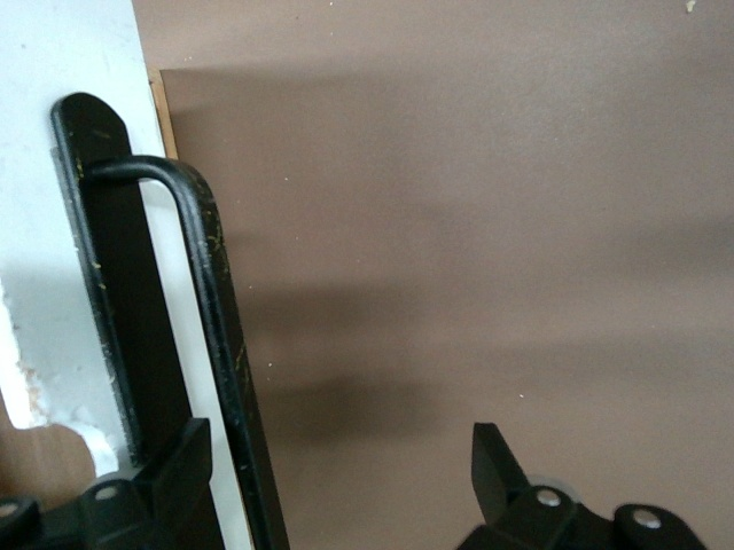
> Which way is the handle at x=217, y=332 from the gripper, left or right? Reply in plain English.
I'm going with left.
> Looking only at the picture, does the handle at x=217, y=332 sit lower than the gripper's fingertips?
No.
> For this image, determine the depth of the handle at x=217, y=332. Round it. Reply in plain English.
5 inches or so.
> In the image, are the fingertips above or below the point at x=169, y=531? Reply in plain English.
The fingertips appear above the point at x=169, y=531 in the image.
